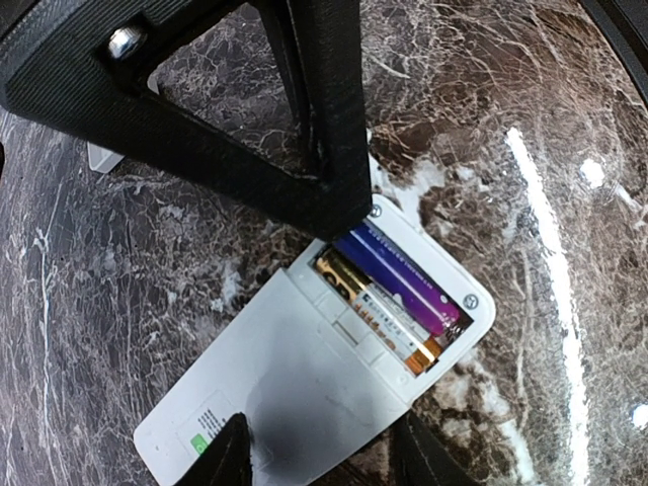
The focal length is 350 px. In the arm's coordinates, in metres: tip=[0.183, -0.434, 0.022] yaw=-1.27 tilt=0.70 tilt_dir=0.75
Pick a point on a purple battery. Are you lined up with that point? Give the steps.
Purple battery: pixel (366, 245)
Where the gripper would land if lowered straight down: (323, 428)
Gap right in the image ≈ 0.014 m
Gap up in the image ≈ 0.053 m
Image right, in the arm's axes = (cos(yaw), sin(yaw)) = (cos(-1.27), sin(-1.27)) = (0.296, -0.955)
Image up, in the arm's axes = (-sin(yaw), cos(yaw)) = (0.955, 0.296)
Move = gap right * image right + gap up * image up = 0.014 * (0.296, -0.955) + 0.053 * (0.955, 0.296) = (0.055, 0.002) m
Goal = tip + move = (0.183, -0.434) + (0.055, 0.002) = (0.238, -0.432) m
Distance to move = sqrt(0.055^2 + 0.002^2) = 0.055 m
Lined up (within 0.02 m)? 0.055 >= 0.02, so no
